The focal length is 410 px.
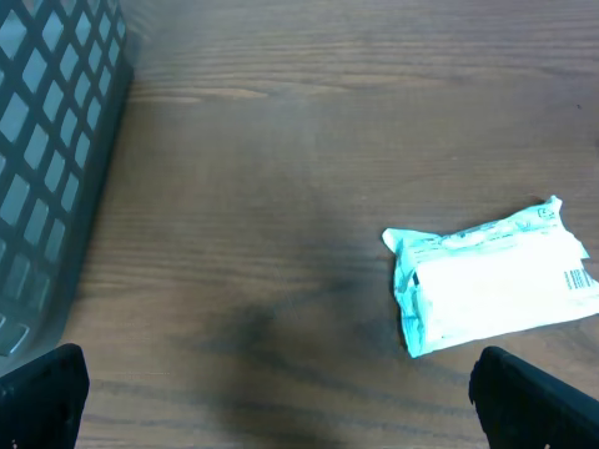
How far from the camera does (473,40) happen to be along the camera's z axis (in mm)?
386

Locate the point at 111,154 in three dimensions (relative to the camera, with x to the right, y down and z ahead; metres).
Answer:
(-0.162, -0.061, 0.339)

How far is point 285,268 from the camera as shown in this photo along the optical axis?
0.280m

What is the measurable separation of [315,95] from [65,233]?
0.231 meters

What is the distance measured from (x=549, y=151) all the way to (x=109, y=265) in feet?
1.122

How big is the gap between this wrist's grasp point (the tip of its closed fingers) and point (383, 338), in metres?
0.174

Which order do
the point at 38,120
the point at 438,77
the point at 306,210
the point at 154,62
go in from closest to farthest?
the point at 38,120
the point at 306,210
the point at 438,77
the point at 154,62

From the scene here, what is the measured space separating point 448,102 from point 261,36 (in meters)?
0.196

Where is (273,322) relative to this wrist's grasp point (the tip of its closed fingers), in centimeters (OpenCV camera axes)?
(-1.1, 3.0, 16.7)

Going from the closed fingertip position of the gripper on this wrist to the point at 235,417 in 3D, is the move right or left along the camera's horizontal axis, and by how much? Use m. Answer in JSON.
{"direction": "left", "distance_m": 0.032}

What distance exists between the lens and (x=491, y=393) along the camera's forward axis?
9.0 cm

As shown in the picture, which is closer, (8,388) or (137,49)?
(8,388)

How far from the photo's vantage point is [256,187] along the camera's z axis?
315mm

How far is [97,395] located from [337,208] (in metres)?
0.202

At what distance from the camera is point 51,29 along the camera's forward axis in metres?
0.229

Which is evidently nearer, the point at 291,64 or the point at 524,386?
the point at 524,386

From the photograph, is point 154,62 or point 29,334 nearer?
point 29,334

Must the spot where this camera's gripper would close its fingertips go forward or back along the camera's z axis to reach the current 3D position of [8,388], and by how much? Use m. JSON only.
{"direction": "back", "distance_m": 0.025}

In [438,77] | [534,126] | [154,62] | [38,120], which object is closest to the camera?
[38,120]

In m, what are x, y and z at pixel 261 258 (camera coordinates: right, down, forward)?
(-0.027, 0.024, 0.285)

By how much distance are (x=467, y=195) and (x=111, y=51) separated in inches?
11.80

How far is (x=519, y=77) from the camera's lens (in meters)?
0.359

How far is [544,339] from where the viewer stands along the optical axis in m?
0.250

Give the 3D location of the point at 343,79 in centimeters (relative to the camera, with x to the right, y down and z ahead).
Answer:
(4.0, -13.2, 37.1)

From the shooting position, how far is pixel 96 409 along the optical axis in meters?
0.240

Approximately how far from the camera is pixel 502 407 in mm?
86

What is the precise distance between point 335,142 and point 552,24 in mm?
249
